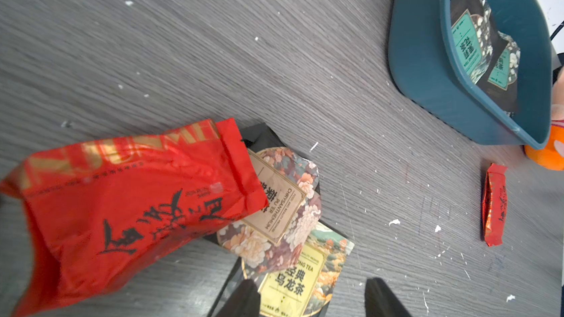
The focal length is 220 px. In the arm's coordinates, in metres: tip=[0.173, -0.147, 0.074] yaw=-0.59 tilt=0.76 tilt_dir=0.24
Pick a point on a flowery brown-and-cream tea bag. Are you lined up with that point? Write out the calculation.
Flowery brown-and-cream tea bag: at (267, 237)
Spot straight below the gripper: (259, 258)
Offset right in the picture ≈ 0.004 m
Offset up in the picture ≈ 0.011 m
Picture right, in the arm's axes = (cos(yaw), sin(yaw)) = (cos(-0.59), sin(-0.59)) = (0.831, -0.556)
Picture up, in the arm's axes = (-sin(yaw), cos(yaw)) = (0.556, 0.831)
Move = offset right · picture right + offset up · picture up = 0.004 · (0.831, -0.556) + 0.011 · (0.556, 0.831) = (0.009, 0.007) m
Goal = tip + move = (0.173, -0.147) + (0.009, 0.007) = (0.182, -0.140) m
Length of the move = √(0.009² + 0.007²) = 0.011 m
Lined up (within 0.02 m)? 0.011 < 0.02, so yes
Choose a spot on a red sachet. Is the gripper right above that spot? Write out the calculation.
Red sachet: at (120, 198)
Spot straight below the gripper: (259, 258)
Offset right in the picture ≈ -0.068 m
Offset up in the picture ≈ 0.039 m
Picture right, in the arm's axes = (cos(yaw), sin(yaw)) = (cos(-0.59), sin(-0.59)) = (0.831, -0.556)
Picture up, in the arm's axes = (-sin(yaw), cos(yaw)) = (0.556, 0.831)
Move = offset right · picture right + offset up · picture up = -0.068 · (0.831, -0.556) + 0.039 · (0.556, 0.831) = (-0.035, 0.070) m
Goal = tip + move = (0.173, -0.147) + (-0.035, 0.070) = (0.138, -0.077) m
Length of the move = √((-0.035)² + 0.070²) = 0.078 m
Lined up (within 0.02 m)? 0.078 ≥ 0.02, so no
